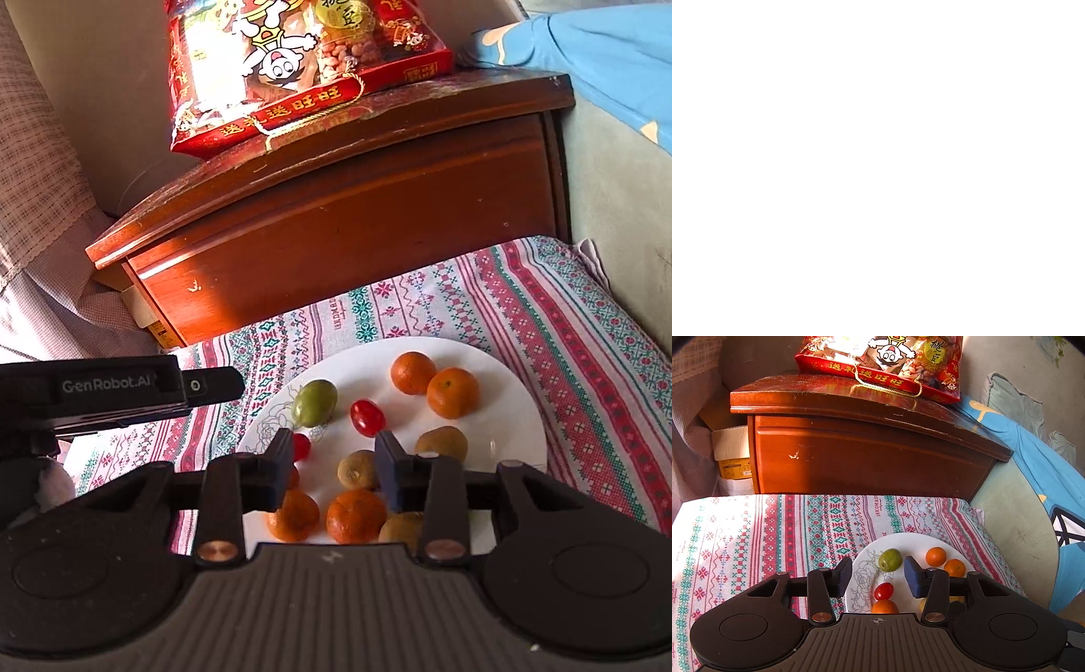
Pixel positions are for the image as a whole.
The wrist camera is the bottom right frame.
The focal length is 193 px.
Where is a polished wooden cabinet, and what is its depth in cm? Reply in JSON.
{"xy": [868, 460], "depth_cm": 28.4}
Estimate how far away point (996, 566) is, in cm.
29.4
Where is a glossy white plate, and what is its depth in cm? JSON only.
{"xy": [912, 540], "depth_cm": 28.0}
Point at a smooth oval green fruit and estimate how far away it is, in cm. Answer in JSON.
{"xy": [890, 559], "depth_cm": 23.2}
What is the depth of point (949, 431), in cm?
25.5
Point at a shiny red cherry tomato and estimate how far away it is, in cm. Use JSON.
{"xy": [883, 590], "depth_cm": 20.3}
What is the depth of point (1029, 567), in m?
0.273
